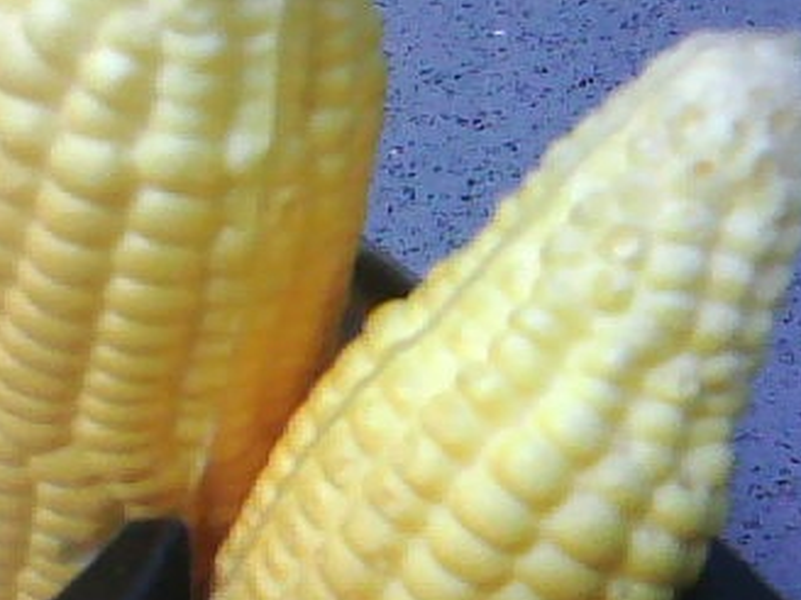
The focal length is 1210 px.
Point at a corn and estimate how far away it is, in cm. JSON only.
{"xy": [479, 520], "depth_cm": 9.3}
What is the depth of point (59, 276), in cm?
10.0
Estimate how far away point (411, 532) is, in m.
0.095
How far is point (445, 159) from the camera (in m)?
0.342
